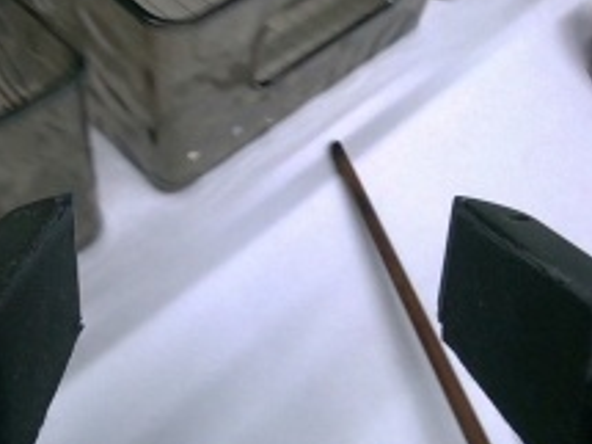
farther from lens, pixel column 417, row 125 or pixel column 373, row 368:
pixel column 417, row 125
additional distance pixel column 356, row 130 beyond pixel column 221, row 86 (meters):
0.06
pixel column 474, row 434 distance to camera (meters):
0.18
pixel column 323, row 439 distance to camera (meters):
0.18
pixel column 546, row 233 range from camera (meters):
0.09
